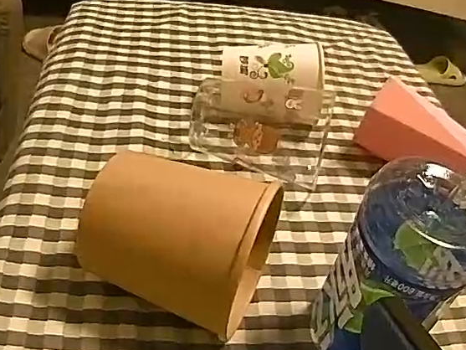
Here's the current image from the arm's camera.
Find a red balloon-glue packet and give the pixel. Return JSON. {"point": null}
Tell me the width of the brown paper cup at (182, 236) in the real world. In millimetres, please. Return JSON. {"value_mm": 73}
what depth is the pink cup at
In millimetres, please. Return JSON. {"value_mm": 359}
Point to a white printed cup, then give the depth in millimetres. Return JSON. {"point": [274, 81], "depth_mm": 395}
